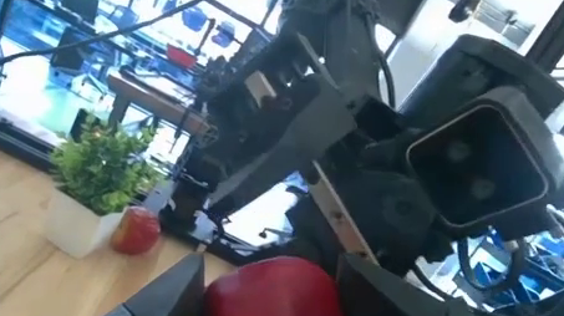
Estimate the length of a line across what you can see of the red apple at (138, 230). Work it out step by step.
True span ≈ 6.1 cm
Endpoints: (126, 253), (149, 212)
Span in pixels = √((149 - 126)² + (253 - 212)²) = 47 px
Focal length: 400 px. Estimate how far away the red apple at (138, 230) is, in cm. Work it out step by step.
Distance from the camera = focal length · true span / span in pixels = 400 · 6.1 / 47 = 51.9 cm
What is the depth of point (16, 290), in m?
0.382
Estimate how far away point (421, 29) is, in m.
3.402
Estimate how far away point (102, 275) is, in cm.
46.9
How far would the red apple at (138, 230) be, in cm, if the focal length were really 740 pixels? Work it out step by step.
Distance from the camera = focal length · true span / span in pixels = 740 · 6.1 / 47 = 96.0 cm
